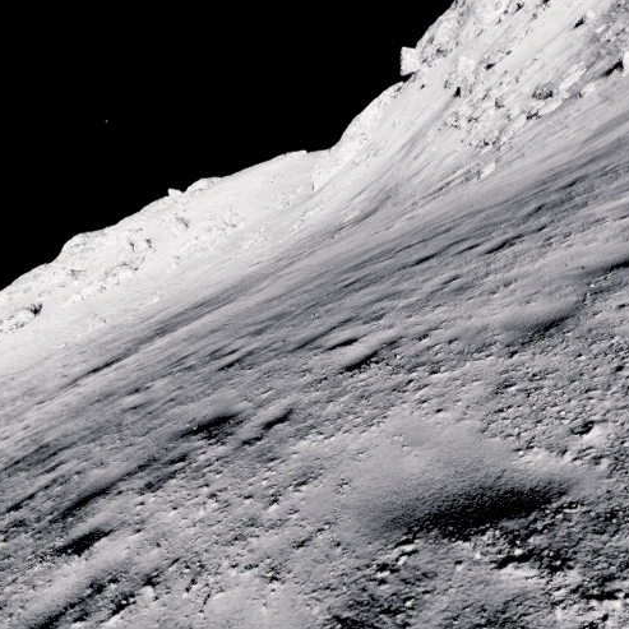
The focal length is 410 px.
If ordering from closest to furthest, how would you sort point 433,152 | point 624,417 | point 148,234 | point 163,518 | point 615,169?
point 624,417
point 163,518
point 615,169
point 433,152
point 148,234

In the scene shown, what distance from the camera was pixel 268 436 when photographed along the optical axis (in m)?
4.51

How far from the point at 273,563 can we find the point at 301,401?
2442 millimetres

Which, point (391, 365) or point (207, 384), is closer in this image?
point (391, 365)

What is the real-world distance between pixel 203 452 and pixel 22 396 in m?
34.9

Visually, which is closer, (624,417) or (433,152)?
(624,417)

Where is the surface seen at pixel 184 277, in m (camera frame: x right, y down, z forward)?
(-16.07, -4.47, 51.03)

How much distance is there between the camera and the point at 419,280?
26.6 feet

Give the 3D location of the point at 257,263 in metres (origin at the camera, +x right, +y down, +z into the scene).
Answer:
(-5.51, -4.83, 39.69)

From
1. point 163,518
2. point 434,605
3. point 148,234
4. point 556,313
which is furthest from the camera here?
point 148,234

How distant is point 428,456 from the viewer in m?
3.04

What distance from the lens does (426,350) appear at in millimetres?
4887

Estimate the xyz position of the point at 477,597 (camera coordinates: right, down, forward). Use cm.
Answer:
(79, 137, 190)

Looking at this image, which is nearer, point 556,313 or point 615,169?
point 556,313

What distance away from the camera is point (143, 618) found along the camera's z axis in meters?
2.72

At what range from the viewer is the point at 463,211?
1407cm

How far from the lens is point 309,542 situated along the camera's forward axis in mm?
2720

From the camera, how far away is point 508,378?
141 inches

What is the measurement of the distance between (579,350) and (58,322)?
210ft

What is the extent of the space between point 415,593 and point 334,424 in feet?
7.00

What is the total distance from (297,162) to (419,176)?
4382cm

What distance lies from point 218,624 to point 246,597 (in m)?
0.21

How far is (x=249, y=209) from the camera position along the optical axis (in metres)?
59.6
